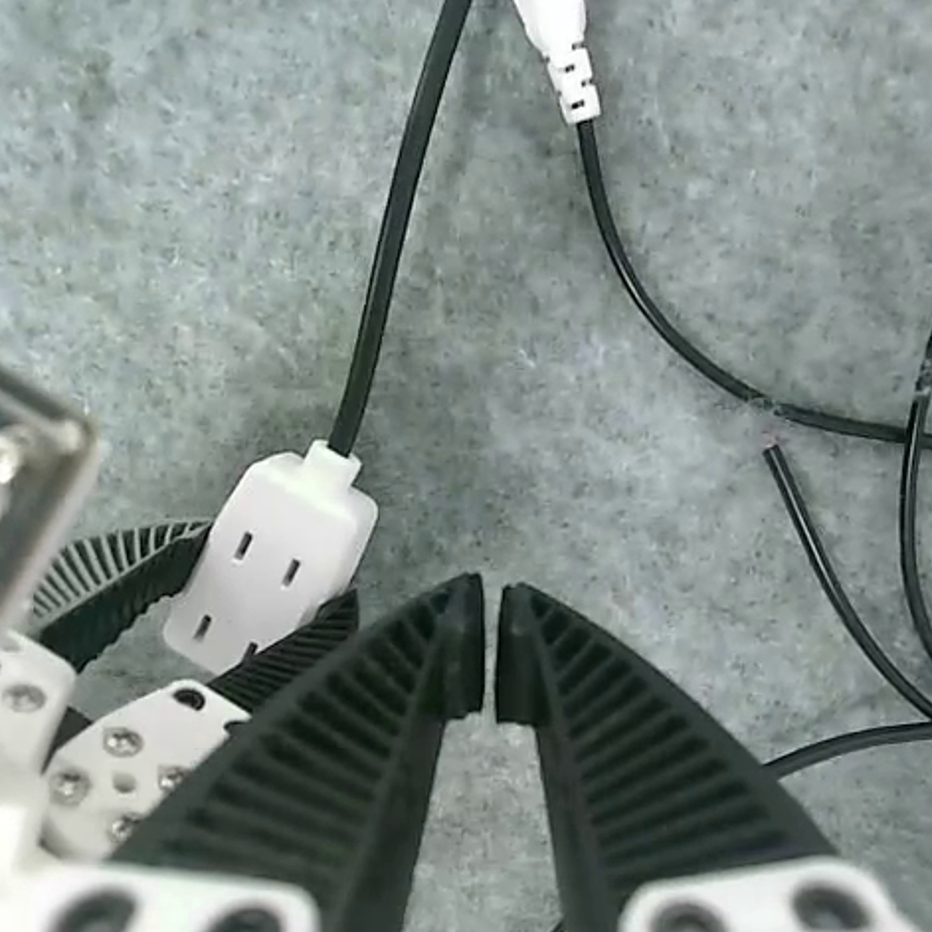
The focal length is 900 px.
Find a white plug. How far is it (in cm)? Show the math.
Position in the image: (291, 531)
Edge pixels: (212, 528), (338, 593)
Span in pixels = sqrt((338 - 212)^2 + (593 - 528)^2) = 142 px
True span: about 3.2 cm
Distance = focal length * true span / span in pixels = 900 * 3.2 / 142 = 20.3 cm
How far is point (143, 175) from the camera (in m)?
0.21
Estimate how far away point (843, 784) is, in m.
0.23
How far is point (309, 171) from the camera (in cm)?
21.0
